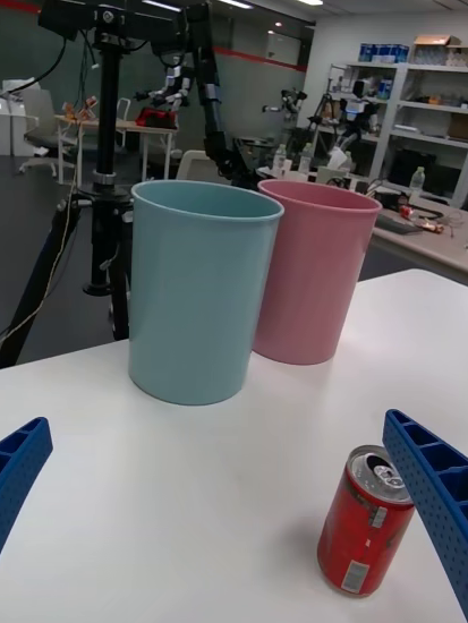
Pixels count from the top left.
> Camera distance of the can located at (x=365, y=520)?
It's roughly 303mm from the lens.
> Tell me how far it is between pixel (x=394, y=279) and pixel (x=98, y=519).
Looks like 820mm.
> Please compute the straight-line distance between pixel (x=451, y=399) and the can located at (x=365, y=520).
It's about 354mm.
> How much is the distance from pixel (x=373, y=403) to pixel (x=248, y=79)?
I'd say 7866mm.
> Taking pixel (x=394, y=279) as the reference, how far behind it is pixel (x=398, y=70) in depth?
Looks like 5854mm.
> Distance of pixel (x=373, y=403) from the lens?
562mm from the camera.
